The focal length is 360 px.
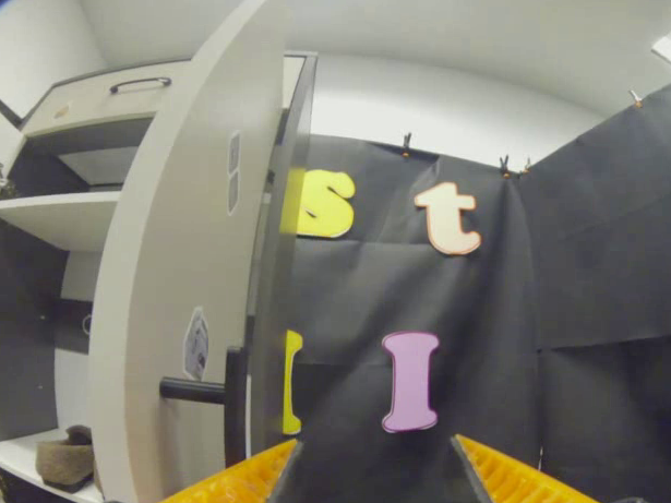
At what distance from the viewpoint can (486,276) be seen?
0.971 meters

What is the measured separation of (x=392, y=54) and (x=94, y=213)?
1.926 metres

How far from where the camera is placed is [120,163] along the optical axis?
1.847 feet

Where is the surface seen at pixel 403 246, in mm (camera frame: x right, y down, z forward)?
(190, -20, 975)

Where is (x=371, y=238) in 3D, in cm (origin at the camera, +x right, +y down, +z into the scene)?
(10.2, -4.3, 99.3)

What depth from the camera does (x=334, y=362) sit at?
2.685ft

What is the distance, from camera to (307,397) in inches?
30.49

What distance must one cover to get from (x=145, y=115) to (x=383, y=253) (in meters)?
0.716

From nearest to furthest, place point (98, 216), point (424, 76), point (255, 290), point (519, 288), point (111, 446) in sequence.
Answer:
point (111, 446)
point (255, 290)
point (98, 216)
point (519, 288)
point (424, 76)

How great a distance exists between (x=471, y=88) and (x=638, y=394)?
5.925 feet

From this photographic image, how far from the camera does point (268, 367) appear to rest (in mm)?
363

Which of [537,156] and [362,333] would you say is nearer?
[362,333]

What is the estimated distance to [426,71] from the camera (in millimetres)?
1680

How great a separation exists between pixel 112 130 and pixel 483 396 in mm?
1105

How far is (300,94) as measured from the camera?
455mm

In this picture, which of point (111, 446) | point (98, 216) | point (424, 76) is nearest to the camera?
point (111, 446)

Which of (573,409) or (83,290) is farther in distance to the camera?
(573,409)

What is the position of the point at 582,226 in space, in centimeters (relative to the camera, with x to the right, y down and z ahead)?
(67.9, -10.9, 79.7)

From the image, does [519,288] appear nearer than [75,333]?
No

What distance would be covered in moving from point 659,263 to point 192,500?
899mm

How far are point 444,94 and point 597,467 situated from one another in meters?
1.896

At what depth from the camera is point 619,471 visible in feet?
1.554

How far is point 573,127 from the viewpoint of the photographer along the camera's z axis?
1.653 metres
